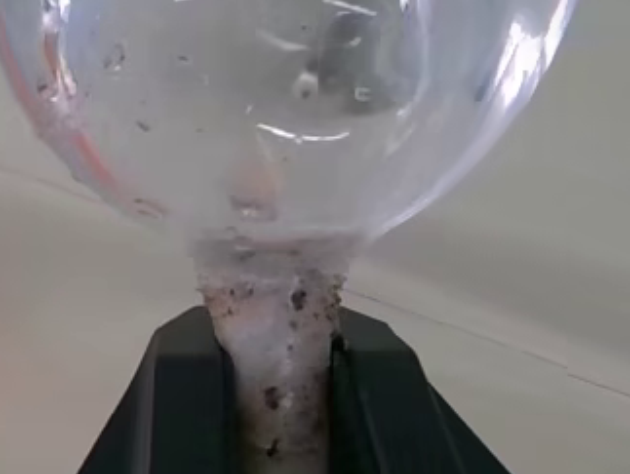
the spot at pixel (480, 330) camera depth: 18.7 centimetres.
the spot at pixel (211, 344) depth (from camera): 7.6 centimetres.
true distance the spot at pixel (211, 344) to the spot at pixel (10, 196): 16.3 centimetres.
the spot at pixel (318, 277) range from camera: 7.9 centimetres.
